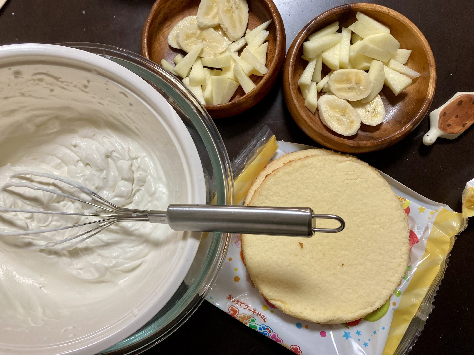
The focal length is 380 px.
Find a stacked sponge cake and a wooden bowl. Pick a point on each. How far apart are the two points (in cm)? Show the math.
Stacked sponge cake: at (328, 257), depth ~ 33.7 cm
Wooden bowl: at (394, 105), depth ~ 36.8 cm
Offset in the image plane ~ 15.7 cm
Depth offset = 36.8 - 33.7 = 3.1 cm
Distance = sqrt(offset in the image plane**2 + depth offset**2) = sqrt(15.7**2 + 3.1**2) = 16.0 cm
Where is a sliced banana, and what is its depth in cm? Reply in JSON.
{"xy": [203, 38], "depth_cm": 37.0}
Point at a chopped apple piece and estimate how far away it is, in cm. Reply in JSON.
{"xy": [375, 79], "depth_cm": 34.8}
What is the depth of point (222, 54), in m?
0.364
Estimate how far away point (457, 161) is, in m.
0.378
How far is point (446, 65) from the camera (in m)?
0.382
